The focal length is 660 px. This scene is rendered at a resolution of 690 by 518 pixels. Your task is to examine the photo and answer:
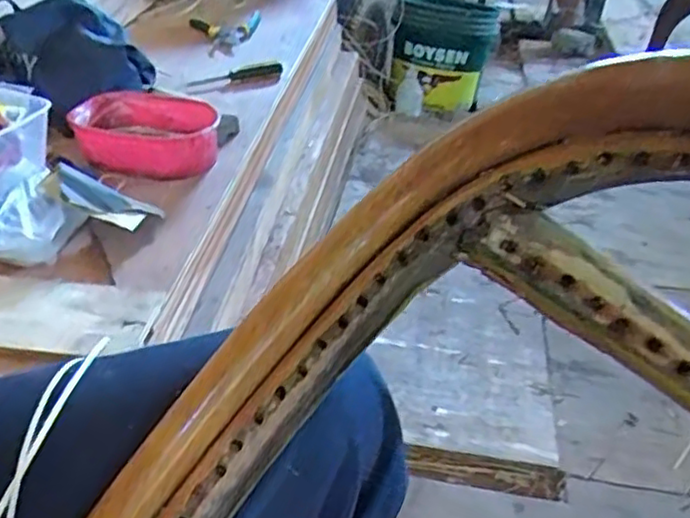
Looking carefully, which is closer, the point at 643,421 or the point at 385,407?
the point at 385,407

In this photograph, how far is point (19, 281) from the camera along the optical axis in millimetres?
635

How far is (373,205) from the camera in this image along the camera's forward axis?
11.75 inches

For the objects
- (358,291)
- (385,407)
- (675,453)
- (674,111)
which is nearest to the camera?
(674,111)

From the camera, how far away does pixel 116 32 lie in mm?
929

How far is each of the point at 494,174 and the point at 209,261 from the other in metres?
0.496

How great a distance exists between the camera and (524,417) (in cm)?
91.7

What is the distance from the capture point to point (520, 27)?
2.621 m

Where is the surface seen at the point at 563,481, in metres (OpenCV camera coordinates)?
(0.278, 0.283, 0.844)

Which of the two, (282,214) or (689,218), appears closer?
(282,214)

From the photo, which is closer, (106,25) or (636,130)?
(636,130)

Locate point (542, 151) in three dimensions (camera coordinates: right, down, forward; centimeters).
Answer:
(8.4, -4.6, 28.3)

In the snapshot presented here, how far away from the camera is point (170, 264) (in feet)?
2.155

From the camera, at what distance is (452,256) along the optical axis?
287mm

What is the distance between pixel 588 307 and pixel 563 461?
0.674 metres

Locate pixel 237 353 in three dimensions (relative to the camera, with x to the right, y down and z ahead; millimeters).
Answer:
(-48, 43, 298)

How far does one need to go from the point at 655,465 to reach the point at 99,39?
93.8 centimetres

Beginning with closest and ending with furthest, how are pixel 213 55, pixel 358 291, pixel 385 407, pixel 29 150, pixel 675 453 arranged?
pixel 358 291 → pixel 385 407 → pixel 29 150 → pixel 675 453 → pixel 213 55

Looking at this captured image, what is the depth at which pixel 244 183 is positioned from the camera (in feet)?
2.774

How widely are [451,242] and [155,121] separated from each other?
0.701 meters

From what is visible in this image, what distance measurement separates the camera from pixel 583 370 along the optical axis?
1.026m

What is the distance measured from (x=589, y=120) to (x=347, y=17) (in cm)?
147.1

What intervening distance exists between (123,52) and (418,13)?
1242 millimetres
